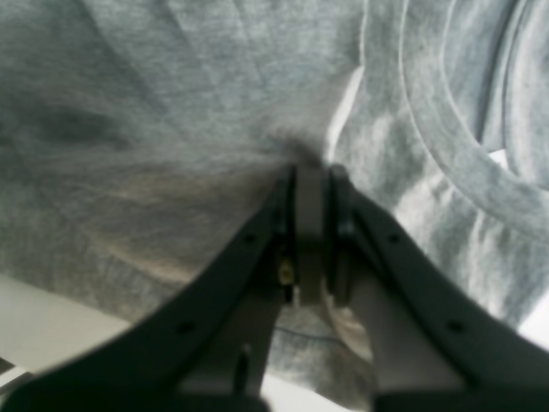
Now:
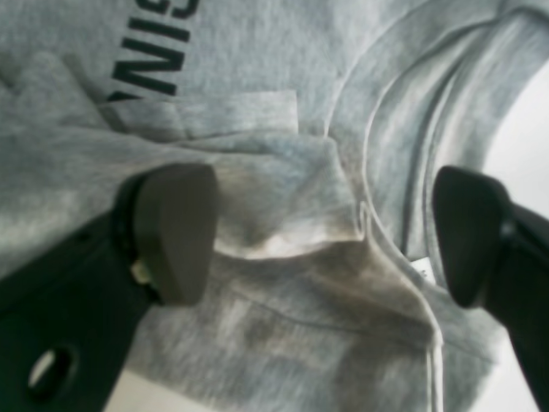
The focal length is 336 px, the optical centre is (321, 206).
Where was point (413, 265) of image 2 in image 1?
[490, 155]
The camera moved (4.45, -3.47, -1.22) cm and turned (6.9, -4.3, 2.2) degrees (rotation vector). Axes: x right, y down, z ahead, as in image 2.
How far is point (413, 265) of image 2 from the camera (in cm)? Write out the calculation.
Same point in image 1: (490, 155)
Lens distortion: small
Corrected for the turn = (490, 155) rotated by (-6.9, 4.3, -2.2) degrees = (519, 187)
Shift in x = 519 - 413 = 106 px
Pixels from centre = 519 - 321 = 198 px
Depth = (focal length × move right - pixels from centre × move ahead) / shift = (336 × 4.45 - 198 × (-1.22)) / 106 = (1495.2 - (-241.56)) / 106 = 1736.76 / 106 = 16.4 cm
